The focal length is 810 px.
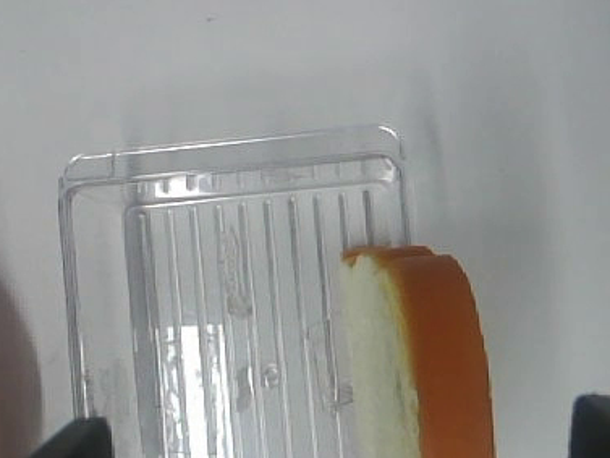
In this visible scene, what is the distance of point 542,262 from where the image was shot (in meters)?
0.34

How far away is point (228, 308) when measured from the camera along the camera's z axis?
35.2cm

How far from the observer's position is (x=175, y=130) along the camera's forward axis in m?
0.36

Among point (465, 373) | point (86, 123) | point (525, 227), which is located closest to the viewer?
point (465, 373)

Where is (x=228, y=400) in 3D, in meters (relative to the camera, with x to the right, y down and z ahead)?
(-0.033, 0.075, 0.351)

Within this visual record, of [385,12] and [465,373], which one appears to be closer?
[465,373]

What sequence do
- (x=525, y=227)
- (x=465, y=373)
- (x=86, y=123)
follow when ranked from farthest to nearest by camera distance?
(x=86, y=123)
(x=525, y=227)
(x=465, y=373)

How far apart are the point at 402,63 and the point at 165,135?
0.352 ft

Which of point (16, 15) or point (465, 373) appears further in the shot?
point (16, 15)

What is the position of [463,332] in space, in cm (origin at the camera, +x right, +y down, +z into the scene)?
(4.0, 2.6, 20.4)

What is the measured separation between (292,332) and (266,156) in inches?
3.05

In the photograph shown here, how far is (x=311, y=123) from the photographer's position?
351 mm

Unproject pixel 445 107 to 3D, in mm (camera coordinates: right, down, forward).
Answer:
(60, -52, 345)

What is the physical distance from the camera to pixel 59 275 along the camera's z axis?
0.36 m

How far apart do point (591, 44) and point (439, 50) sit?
6.3 centimetres

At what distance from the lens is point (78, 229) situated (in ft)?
1.19

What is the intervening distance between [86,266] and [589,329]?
218 mm

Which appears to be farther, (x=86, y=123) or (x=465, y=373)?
(x=86, y=123)

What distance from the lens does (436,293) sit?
21.1 centimetres

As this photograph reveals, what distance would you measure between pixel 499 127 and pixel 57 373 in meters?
0.22

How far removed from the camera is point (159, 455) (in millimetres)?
353

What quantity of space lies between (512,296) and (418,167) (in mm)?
68

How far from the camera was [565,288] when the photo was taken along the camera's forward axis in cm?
33.6
